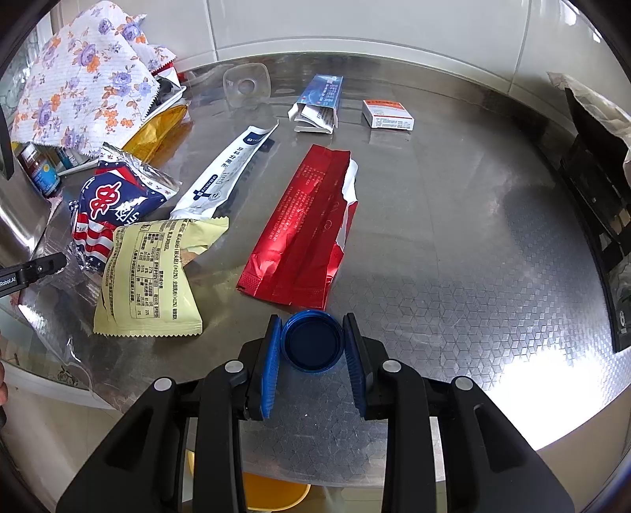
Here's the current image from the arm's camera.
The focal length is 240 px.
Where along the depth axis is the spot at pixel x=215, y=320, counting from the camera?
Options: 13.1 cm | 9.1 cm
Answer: 13.1 cm
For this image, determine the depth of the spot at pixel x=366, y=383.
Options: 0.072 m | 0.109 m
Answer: 0.072 m
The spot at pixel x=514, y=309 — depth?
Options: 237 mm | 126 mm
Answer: 126 mm
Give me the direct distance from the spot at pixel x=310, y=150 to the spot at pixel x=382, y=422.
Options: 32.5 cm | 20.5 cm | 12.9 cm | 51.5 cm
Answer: 20.5 cm
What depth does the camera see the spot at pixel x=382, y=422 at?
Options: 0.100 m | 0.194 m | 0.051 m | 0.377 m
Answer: 0.100 m
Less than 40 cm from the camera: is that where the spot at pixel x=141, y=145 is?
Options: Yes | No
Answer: Yes
